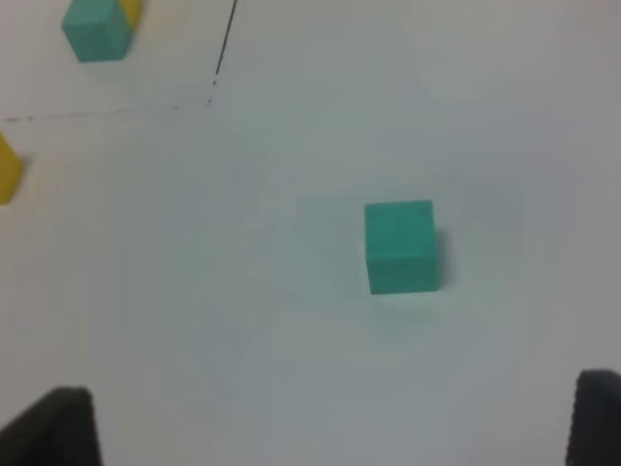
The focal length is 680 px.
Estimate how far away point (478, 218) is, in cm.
44.4
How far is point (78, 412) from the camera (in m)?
0.107
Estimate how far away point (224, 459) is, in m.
0.365
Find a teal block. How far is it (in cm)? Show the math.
Pixel: (401, 241)
Edge pixels: (399, 203), (403, 292)
Apparent span = sqrt((403 - 399)**2 + (292 - 203)**2) = 89 px
Physical span ~ 5.3 cm
Distance from the camera = focal length * physical span / apparent span = 680 * 5.3 / 89 = 40.5 cm
